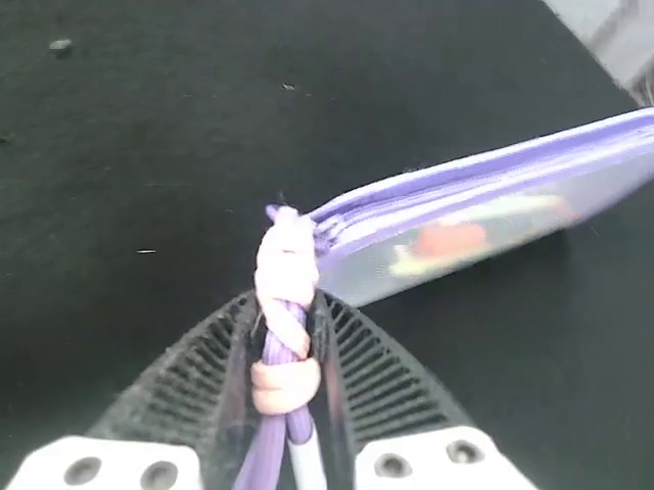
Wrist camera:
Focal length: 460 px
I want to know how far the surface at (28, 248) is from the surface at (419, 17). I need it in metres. 0.334
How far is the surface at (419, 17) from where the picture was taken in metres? 0.385
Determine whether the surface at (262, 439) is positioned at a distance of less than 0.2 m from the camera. Yes.
